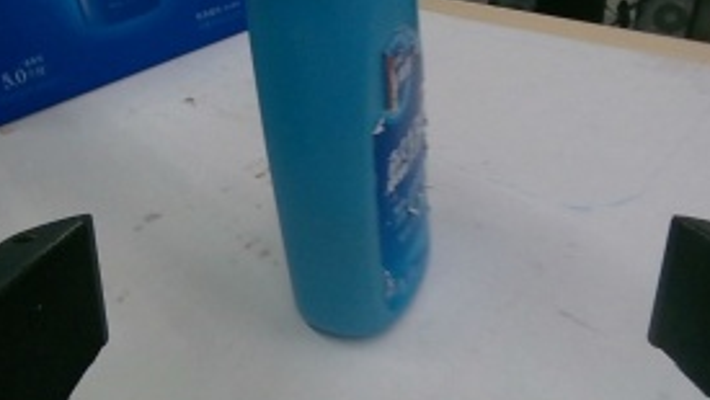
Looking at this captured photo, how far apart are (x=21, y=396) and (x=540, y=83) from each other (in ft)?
1.230

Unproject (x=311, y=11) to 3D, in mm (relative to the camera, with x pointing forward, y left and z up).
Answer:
(149, 12, 50)

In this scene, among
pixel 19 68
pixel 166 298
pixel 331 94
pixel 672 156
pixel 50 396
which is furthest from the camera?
pixel 19 68

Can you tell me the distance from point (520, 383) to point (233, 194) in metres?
0.180

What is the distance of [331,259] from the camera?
19.6 centimetres

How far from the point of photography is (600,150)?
316mm

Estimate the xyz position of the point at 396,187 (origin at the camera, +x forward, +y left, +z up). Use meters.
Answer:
(0.190, -0.014, 0.004)

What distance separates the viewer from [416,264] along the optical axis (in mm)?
223

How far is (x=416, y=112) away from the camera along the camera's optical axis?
19.0 cm

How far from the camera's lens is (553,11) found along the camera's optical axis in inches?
63.59

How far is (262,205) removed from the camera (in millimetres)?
300

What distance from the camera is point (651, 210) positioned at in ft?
0.889

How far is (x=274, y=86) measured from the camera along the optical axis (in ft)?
0.542

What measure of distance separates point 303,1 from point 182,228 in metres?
0.175

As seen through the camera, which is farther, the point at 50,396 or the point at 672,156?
the point at 672,156

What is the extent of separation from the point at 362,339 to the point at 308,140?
0.091 metres

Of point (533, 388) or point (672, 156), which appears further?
point (672, 156)

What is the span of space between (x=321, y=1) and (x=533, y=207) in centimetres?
17.4

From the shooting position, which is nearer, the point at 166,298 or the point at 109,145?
the point at 166,298

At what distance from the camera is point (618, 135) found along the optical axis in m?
0.327

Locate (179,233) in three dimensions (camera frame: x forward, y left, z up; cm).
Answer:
(28.6, 9.1, -1.7)

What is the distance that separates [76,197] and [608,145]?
30.5cm

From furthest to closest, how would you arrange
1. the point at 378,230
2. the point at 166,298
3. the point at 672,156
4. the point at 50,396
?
the point at 672,156, the point at 166,298, the point at 378,230, the point at 50,396
